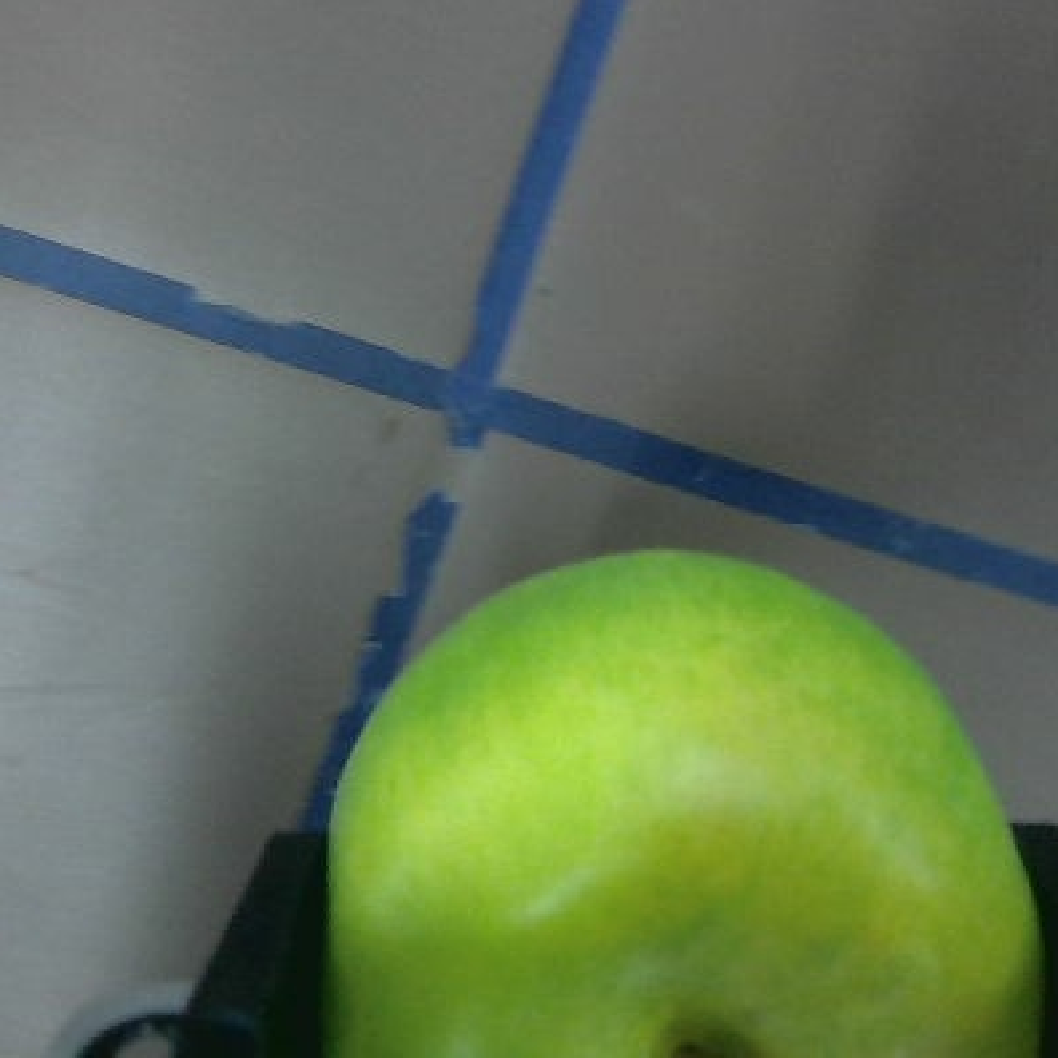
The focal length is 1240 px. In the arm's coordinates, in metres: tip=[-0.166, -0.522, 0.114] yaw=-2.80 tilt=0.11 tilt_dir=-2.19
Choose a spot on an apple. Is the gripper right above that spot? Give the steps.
Apple: pixel (663, 810)
Spot straight below the gripper: (656, 865)
Gap right in the picture ≈ -0.006 m
Gap up in the picture ≈ 0.023 m
Picture right, in the arm's axes = (cos(yaw), sin(yaw)) = (cos(-2.80), sin(-2.80)) = (-0.942, -0.335)
Picture up, in the arm's axes = (-sin(yaw), cos(yaw)) = (0.335, -0.942)
Move = gap right × picture right + gap up × picture up = -0.006 × (-0.942, -0.335) + 0.023 × (0.335, -0.942) = (0.013, -0.020) m
Goal = tip + move = (-0.166, -0.522) + (0.013, -0.020) = (-0.153, -0.542) m
Length of the move = √(0.013² + (-0.020)²) = 0.024 m
Lined up (within 0.02 m)? 0.024 ≥ 0.02, so no
